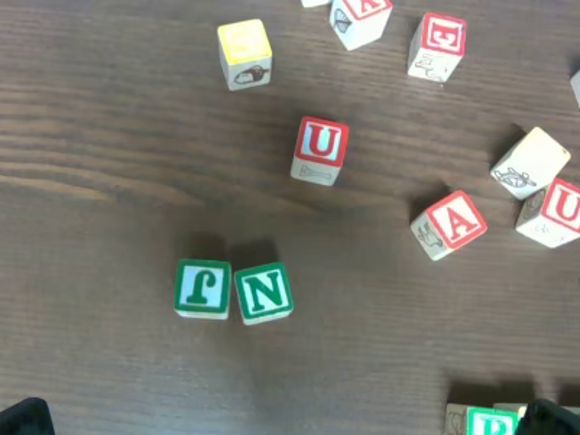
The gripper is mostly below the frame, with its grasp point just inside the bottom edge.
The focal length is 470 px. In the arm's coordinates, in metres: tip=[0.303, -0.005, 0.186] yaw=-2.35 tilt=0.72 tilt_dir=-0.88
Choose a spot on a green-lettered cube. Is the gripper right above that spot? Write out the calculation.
Green-lettered cube: at (201, 283)
Where the gripper would land: (249, 400)
Gap right in the picture ~ -0.030 m
Gap up in the picture ~ 0.065 m
Picture right, in the arm's axes = (cos(yaw), sin(yaw)) = (cos(-2.35), sin(-2.35)) = (-0.703, -0.711)
Picture up, in the arm's axes = (-sin(yaw), cos(yaw)) = (0.711, -0.703)
Move = gap right * picture right + gap up * picture up = -0.030 * (-0.703, -0.711) + 0.065 * (0.711, -0.703) = (0.067, -0.024) m
Goal = tip + move = (0.303, -0.005) + (0.067, -0.024) = (0.370, -0.029) m
Distance to move = sqrt(0.067**2 + (-0.024)**2) = 0.071 m
Lined up (within 0.02 m)? 0.071 >= 0.02, so no
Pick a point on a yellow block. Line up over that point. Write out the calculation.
Yellow block: at (243, 38)
Where the gripper would land: (249, 400)
Gap right in the picture ~ -0.011 m
Gap up in the picture ~ 0.226 m
Picture right, in the arm's axes = (cos(yaw), sin(yaw)) = (cos(-2.35), sin(-2.35)) = (-0.703, -0.711)
Picture up, in the arm's axes = (-sin(yaw), cos(yaw)) = (0.711, -0.703)
Move = gap right * picture right + gap up * picture up = -0.011 * (-0.703, -0.711) + 0.226 * (0.711, -0.703) = (0.168, -0.151) m
Goal = tip + move = (0.303, -0.005) + (0.168, -0.151) = (0.471, -0.156) m
Distance to move = sqrt(0.168**2 + (-0.151)**2) = 0.226 m
Already lined up (within 0.02 m)? 0.226 >= 0.02, so no
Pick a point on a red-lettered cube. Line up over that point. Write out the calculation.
Red-lettered cube: at (449, 224)
Where the gripper would land: (249, 400)
Gap right in the picture ~ 0.117 m
Gap up in the picture ~ 0.105 m
Picture right, in the arm's axes = (cos(yaw), sin(yaw)) = (cos(-2.35), sin(-2.35)) = (-0.703, -0.711)
Picture up, in the arm's axes = (-sin(yaw), cos(yaw)) = (0.711, -0.703)
Move = gap right * picture right + gap up * picture up = 0.117 * (-0.703, -0.711) + 0.105 * (0.711, -0.703) = (-0.008, -0.157) m
Goal = tip + move = (0.303, -0.005) + (-0.008, -0.157) = (0.295, -0.162) m
Distance to move = sqrt((-0.008)**2 + (-0.157)**2) = 0.157 m
Already lined up (within 0.02 m)? 0.157 >= 0.02, so no
